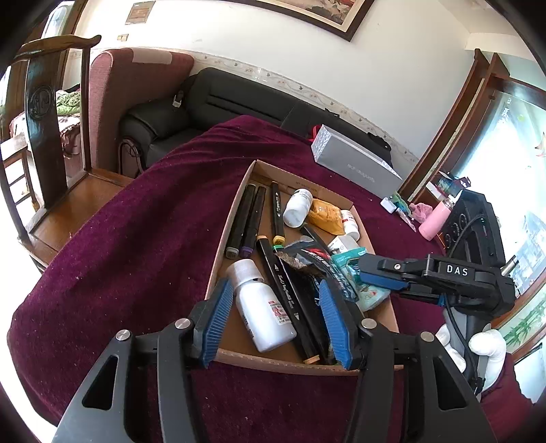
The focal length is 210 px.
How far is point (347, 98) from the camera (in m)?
1.439
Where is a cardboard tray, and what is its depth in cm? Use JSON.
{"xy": [260, 172], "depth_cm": 34.0}
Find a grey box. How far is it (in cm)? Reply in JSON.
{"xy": [334, 151], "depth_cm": 54.5}
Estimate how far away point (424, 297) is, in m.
0.192
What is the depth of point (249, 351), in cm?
14.8
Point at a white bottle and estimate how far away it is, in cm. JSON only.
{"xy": [268, 323], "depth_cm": 14.1}
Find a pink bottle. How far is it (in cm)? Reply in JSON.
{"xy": [439, 216], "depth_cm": 54.4}
